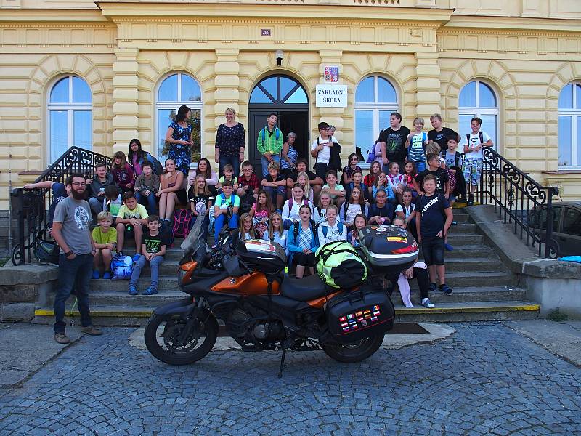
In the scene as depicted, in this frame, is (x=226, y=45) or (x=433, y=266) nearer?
(x=433, y=266)

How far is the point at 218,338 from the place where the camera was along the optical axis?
6.21 meters

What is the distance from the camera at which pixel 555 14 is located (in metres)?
13.9

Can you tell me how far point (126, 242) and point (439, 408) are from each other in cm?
609

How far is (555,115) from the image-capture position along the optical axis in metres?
14.0

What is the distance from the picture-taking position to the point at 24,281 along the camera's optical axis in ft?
22.9

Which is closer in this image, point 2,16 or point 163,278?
point 163,278

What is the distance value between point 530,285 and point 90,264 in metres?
6.20

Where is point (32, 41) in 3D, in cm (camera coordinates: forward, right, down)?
(1310, -666, -456)

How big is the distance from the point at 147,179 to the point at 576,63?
1205cm

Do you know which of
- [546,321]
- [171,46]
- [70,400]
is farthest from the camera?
[171,46]

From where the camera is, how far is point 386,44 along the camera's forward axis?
12.9m

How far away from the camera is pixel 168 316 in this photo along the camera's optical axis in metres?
5.08

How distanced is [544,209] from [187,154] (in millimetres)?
6806

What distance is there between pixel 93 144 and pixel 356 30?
292 inches

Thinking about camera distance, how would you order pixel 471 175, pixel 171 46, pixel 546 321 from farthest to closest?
1. pixel 171 46
2. pixel 471 175
3. pixel 546 321

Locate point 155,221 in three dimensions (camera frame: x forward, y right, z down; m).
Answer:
(8.00, -2.12, 0.05)

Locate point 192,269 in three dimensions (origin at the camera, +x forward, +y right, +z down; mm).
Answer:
(4996, -968, 511)

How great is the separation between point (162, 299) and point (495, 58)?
37.1ft

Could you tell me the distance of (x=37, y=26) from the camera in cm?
1306

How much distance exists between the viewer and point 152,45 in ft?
41.0

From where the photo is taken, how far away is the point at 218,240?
16.6 feet

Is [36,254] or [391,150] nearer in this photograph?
[36,254]
